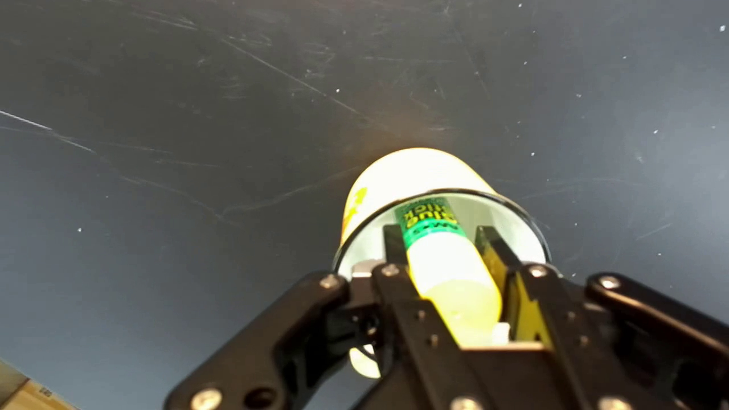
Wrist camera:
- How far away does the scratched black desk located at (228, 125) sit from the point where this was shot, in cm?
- Close to 23.6 centimetres.
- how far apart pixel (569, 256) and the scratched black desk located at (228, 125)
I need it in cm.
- Close to 23.0 centimetres.
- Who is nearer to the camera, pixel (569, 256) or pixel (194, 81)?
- Going with pixel (194, 81).
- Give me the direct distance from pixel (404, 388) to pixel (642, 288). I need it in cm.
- Looks like 7.9 centimetres.
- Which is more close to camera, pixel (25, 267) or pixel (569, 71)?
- Pixel (569, 71) is closer.
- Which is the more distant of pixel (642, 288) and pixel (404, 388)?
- Pixel (642, 288), it's more distant.
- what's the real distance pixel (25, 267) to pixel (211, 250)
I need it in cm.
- Looks like 12.0 centimetres.
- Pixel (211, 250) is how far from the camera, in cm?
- Close to 26.6 centimetres.
